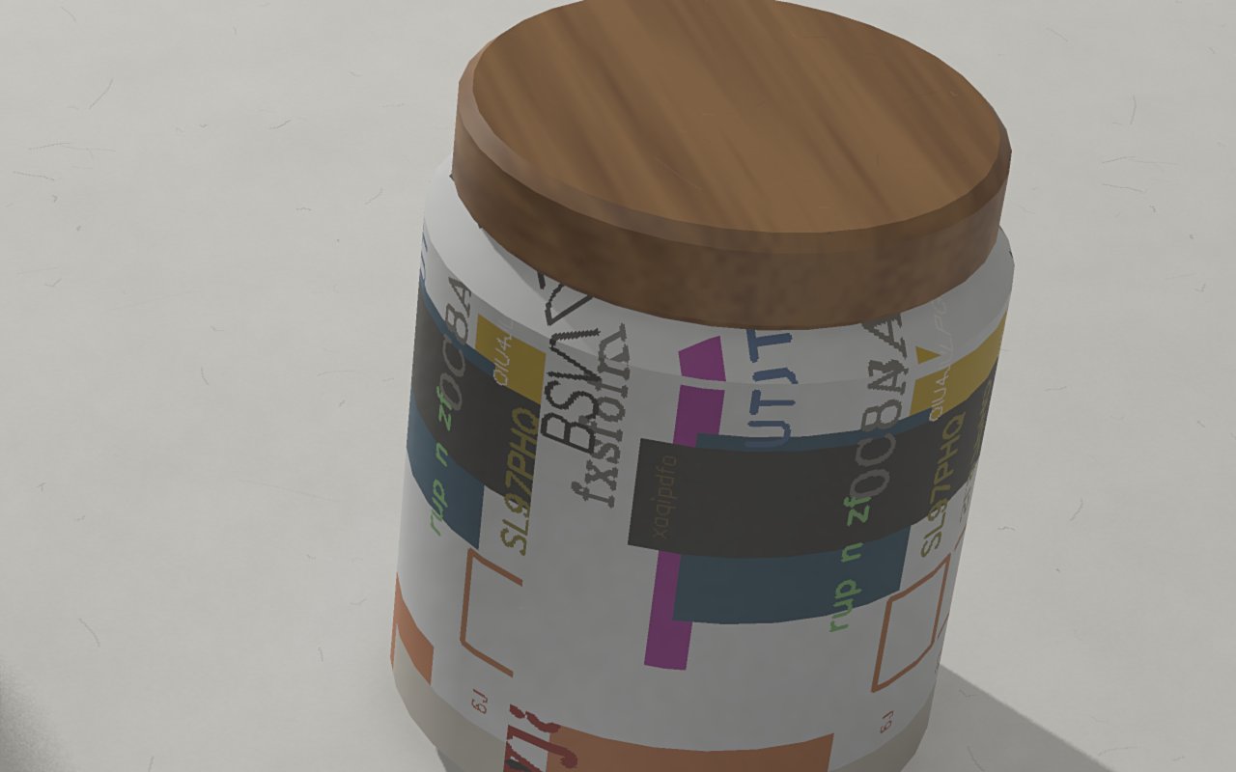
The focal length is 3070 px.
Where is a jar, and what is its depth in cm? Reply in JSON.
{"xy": [696, 392], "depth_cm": 40.7}
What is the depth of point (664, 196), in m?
0.406
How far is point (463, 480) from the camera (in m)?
0.434
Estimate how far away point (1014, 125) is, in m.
0.675
